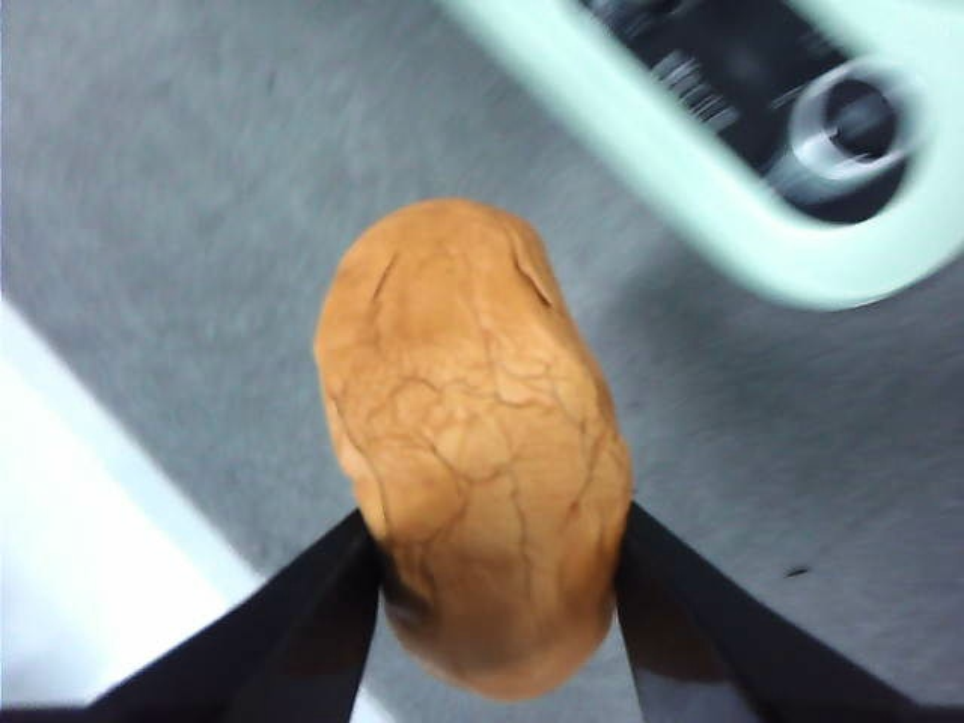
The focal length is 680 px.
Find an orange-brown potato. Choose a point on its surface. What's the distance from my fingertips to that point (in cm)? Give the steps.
Where the fingertips would meet: pixel (499, 522), depth ≈ 12.3 cm
Orange-brown potato: pixel (475, 454), depth ≈ 10.0 cm
Ahead = object depth - fingertip depth = 10.0 - 12.3 = -2.3 cm
Right of the fingertips ≈ -0.4 cm
Down from the fingertips ≈ -1.6 cm
Distance = √(ahead² + right² + down²) = √((-2.3)² + (-0.4)² + (-1.6)²) = 2.8 cm
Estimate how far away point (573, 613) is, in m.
0.10
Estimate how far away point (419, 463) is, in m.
0.10
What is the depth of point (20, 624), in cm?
27.8
